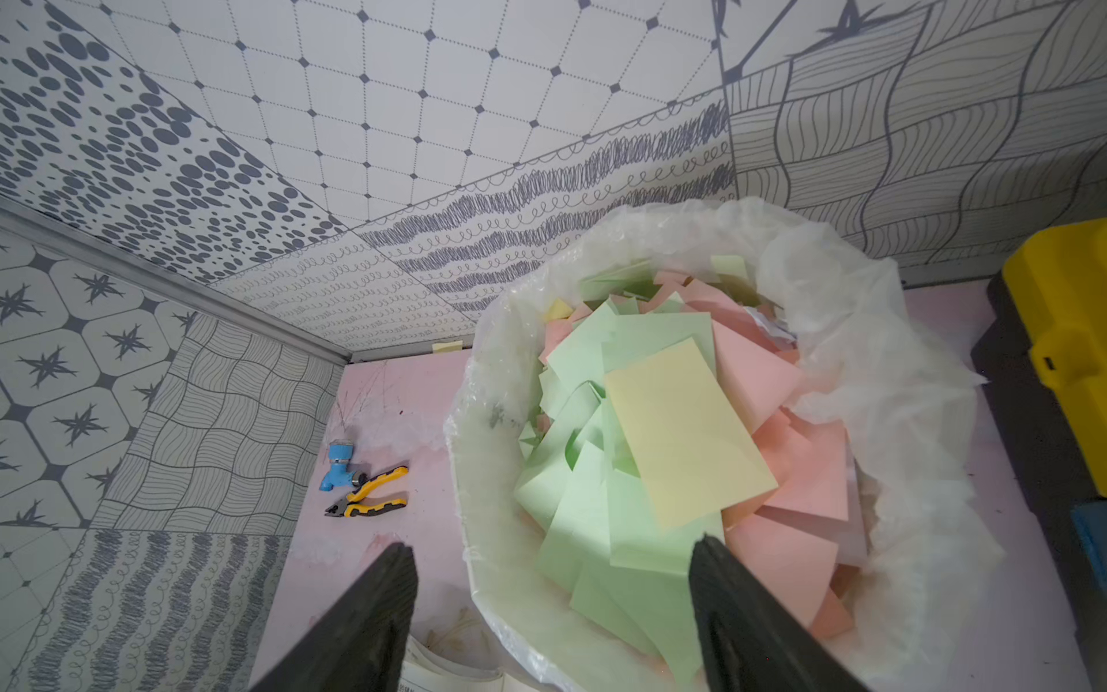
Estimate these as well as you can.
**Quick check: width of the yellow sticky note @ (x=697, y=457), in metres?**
0.05 metres wide.

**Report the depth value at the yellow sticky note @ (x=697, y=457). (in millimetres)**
Depth: 175 millimetres.

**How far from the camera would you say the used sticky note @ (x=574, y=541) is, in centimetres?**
Depth: 21 centimetres.

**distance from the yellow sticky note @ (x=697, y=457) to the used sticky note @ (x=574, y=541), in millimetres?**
approx 79 millimetres

